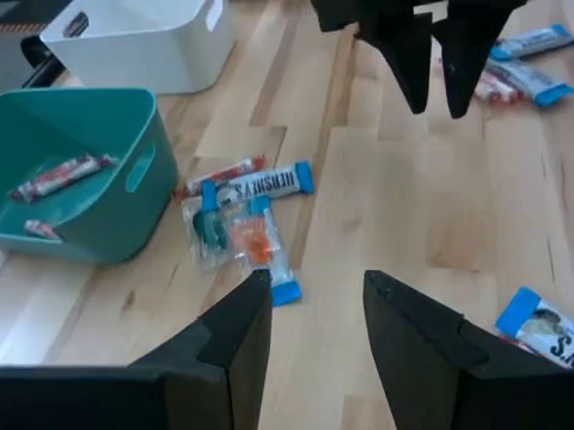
> From the camera, how far is the spot at (36, 255)?
It's 13.4 in away.
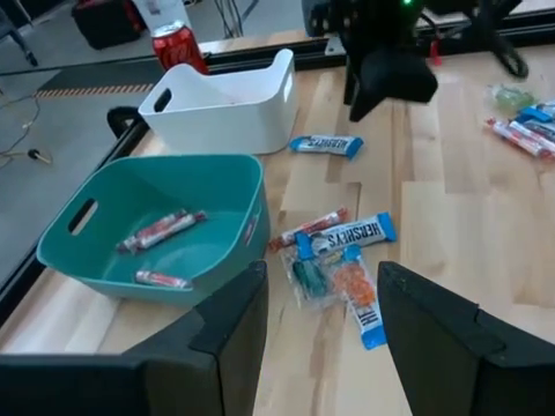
> From the camera, how far is the spot at (13, 195)?
It's 87.8 in away.
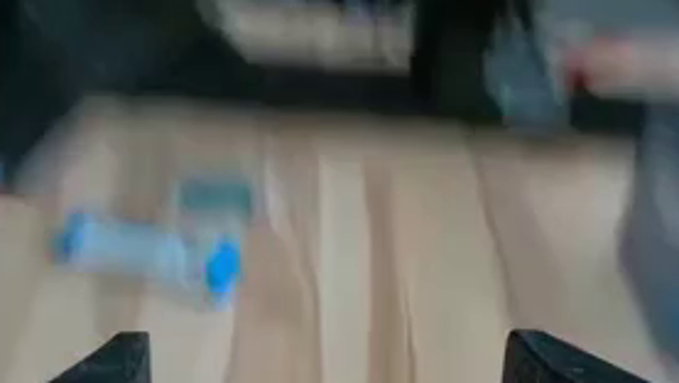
> From the camera, how far is the spot at (23, 121)?
It's 7.1 in away.
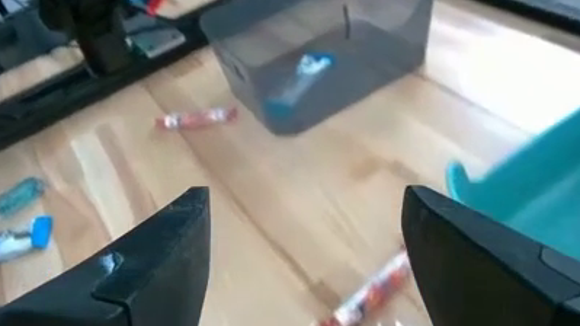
> From the camera, how far is the spot at (439, 154)?
It's 14.8 in away.
